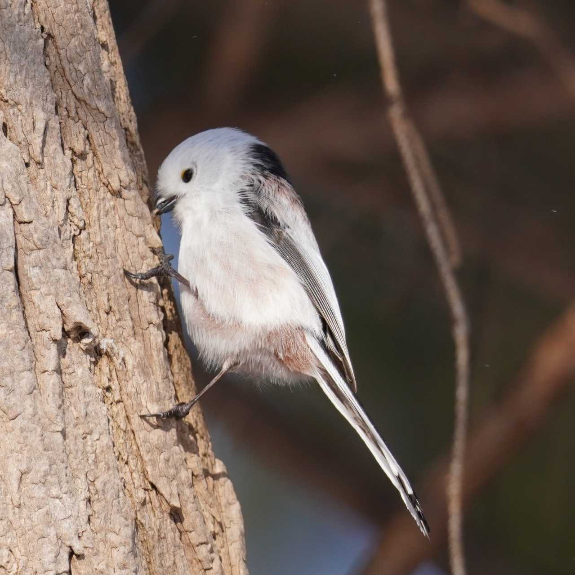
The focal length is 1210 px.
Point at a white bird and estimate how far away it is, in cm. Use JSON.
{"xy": [257, 280], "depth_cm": 33.5}
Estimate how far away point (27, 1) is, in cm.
27.8
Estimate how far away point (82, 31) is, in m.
0.288
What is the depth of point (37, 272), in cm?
26.8
